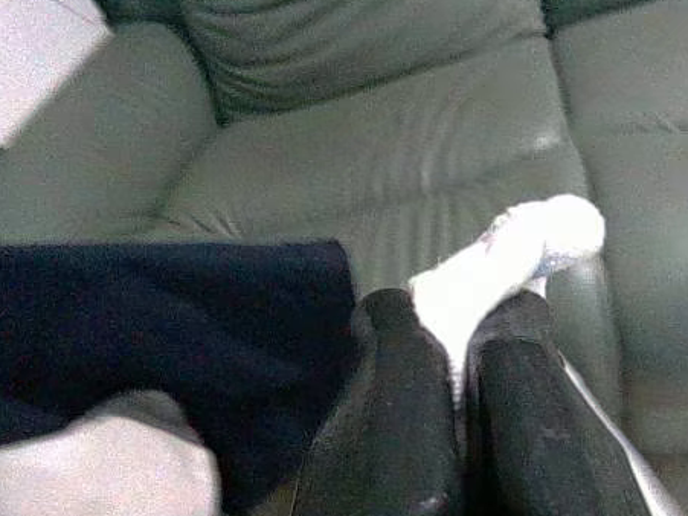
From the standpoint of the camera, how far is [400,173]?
68.9 centimetres

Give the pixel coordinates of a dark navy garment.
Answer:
(110, 345)

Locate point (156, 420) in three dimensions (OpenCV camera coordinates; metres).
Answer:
(-0.085, 0.075, 0.289)

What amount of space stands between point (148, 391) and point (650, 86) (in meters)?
0.58

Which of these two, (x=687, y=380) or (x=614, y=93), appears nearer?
(x=687, y=380)

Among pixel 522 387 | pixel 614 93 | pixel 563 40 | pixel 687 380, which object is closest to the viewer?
pixel 522 387

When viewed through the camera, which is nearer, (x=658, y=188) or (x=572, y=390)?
(x=572, y=390)

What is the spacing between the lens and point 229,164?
87.0 centimetres

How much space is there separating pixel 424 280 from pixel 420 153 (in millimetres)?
632

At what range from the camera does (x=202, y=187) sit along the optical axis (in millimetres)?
849

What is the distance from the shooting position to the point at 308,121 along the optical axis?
0.87m

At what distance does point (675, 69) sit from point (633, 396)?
1.184ft

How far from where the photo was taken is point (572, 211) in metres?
0.09

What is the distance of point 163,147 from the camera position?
32.94 inches

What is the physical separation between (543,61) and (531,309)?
0.75m

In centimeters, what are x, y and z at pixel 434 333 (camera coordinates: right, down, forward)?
(1.1, 0.9, 7.7)

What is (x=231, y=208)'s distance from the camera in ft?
2.57

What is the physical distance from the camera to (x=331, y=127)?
835 millimetres
